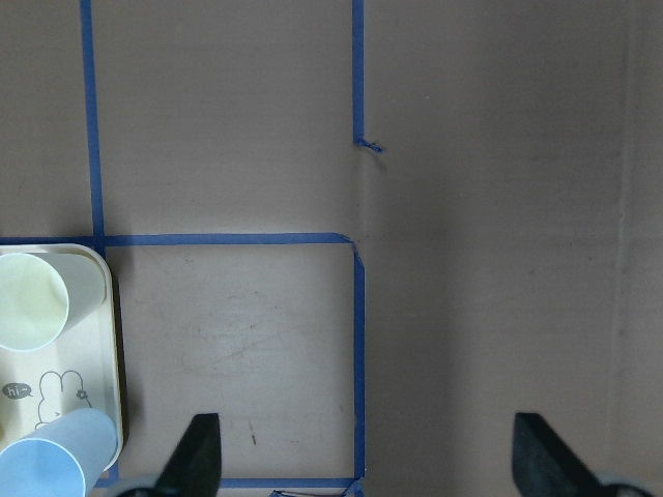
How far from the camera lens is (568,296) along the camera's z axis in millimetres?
444

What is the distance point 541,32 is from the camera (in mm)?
418

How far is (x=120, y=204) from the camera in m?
0.440

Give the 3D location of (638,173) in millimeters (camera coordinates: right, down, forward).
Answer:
(274, -69, 430)

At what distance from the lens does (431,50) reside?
421mm

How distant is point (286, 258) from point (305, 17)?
0.699 feet

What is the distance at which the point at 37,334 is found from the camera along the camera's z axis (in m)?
0.402

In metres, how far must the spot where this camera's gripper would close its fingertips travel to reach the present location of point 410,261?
0.291

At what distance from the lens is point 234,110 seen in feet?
1.406

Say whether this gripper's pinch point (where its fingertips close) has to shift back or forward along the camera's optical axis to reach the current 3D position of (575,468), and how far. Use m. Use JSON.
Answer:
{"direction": "back", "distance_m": 0.047}

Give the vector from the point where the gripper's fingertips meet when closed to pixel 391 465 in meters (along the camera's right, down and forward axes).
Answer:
(0.043, 0.151, 0.304)

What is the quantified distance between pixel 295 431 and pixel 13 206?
0.337 meters

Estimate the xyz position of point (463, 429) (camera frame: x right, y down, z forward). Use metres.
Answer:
(0.124, 0.171, 0.460)

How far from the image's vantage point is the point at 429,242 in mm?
439

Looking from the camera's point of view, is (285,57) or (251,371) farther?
(251,371)

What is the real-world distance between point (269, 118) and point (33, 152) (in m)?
0.218

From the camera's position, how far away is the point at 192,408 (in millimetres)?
461

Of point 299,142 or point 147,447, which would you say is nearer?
point 299,142

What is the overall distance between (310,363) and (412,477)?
0.151m

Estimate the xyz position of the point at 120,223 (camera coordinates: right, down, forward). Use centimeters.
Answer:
(-19.6, -2.5, 44.2)

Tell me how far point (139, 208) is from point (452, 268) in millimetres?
292

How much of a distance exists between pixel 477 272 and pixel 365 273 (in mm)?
103

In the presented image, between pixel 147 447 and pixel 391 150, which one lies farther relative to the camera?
pixel 147 447

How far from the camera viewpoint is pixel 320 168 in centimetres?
43.3

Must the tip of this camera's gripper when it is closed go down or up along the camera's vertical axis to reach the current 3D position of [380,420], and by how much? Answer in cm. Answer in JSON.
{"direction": "down", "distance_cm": 10.6}
